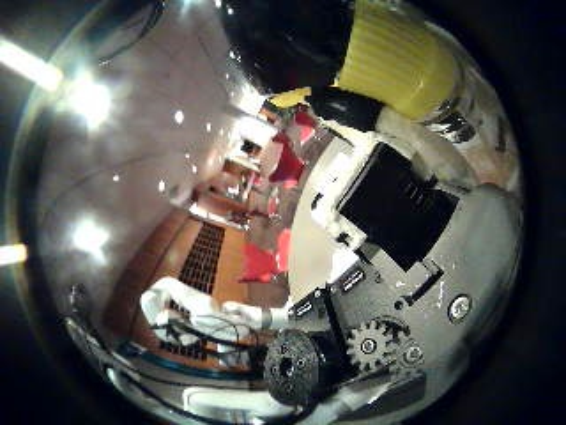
<question>Does the gap between the lens and the surface at (221, 259) exceed 7 m?</question>
<answer>No</answer>
<question>Does the gap between the lens and the surface at (174, 200) exceed 2 m?</question>
<answer>Yes</answer>
<question>Does the gap between the lens and the surface at (211, 321) exceed 0.13 m?</question>
<answer>Yes</answer>
<question>Does the gap between the lens and the surface at (252, 296) exceed 1 m?</question>
<answer>Yes</answer>
<question>Does the gap between the lens and the surface at (165, 215) exceed 6 m?</question>
<answer>No</answer>
